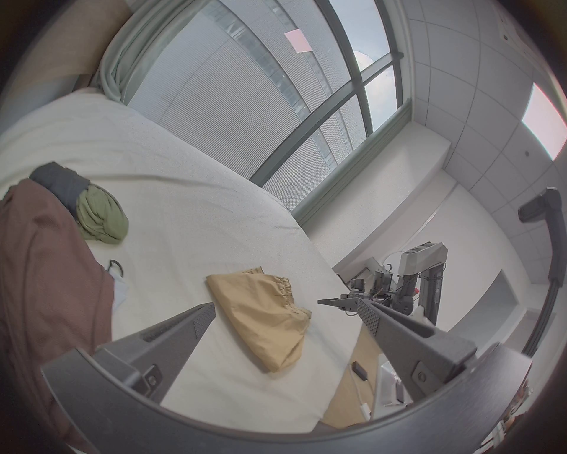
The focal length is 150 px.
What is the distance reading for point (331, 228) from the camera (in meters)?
2.171

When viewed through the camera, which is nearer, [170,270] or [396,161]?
[170,270]

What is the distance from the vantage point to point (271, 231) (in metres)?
0.847

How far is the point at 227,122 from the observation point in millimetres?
1026

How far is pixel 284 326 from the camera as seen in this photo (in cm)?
33.6

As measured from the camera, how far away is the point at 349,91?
1179mm

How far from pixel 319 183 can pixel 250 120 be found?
1.263m

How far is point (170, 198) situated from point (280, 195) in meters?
1.533

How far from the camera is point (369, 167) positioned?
2032 mm

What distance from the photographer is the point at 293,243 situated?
98.8 cm

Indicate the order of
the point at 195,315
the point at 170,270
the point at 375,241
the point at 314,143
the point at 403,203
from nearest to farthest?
the point at 195,315, the point at 170,270, the point at 314,143, the point at 403,203, the point at 375,241

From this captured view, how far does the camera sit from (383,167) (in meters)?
1.933

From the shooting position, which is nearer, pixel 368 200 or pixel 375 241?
pixel 368 200

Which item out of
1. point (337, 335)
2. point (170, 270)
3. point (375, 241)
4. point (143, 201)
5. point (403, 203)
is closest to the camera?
point (170, 270)

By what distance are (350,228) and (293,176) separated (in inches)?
42.35

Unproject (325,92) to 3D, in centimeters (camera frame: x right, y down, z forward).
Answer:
(41.4, -134.4, 118.7)

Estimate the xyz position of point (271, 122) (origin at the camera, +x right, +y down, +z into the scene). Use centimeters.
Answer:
(-11.2, -95.3, 121.9)

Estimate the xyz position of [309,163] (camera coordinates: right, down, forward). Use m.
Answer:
(0.308, -0.764, 1.721)

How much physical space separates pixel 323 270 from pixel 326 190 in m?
1.274

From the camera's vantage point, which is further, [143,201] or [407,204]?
[407,204]

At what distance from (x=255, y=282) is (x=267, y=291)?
0.150 feet

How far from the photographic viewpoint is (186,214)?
1.359ft

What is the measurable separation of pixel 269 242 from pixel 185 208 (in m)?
0.405
